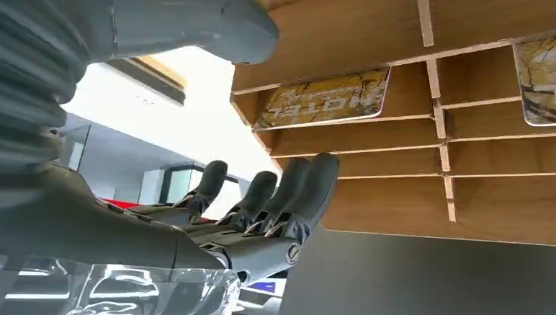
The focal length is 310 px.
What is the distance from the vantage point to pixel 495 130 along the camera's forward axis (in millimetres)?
142

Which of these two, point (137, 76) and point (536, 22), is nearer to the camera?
point (536, 22)

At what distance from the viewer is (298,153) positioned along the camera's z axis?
0.192 meters

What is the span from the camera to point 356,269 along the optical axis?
29.4cm

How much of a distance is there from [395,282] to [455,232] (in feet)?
0.314

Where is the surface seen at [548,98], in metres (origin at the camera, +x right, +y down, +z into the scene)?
(0.081, -0.018, 0.094)

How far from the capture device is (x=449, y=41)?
4.64 inches

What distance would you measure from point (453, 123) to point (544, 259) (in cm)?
17.1

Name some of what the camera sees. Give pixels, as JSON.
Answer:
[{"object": "gold card printed HOTEL", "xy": [324, 99]}]

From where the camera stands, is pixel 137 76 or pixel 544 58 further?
pixel 137 76

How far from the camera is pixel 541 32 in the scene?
104mm

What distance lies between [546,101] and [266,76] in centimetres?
11.2

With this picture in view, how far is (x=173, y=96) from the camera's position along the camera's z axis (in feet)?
1.062

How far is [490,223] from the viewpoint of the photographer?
19.5 cm

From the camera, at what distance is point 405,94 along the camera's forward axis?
153 mm

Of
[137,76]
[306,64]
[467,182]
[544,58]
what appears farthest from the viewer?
[137,76]

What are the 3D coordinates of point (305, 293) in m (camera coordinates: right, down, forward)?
(0.028, 0.136, 0.310)

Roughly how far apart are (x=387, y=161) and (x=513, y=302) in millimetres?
157
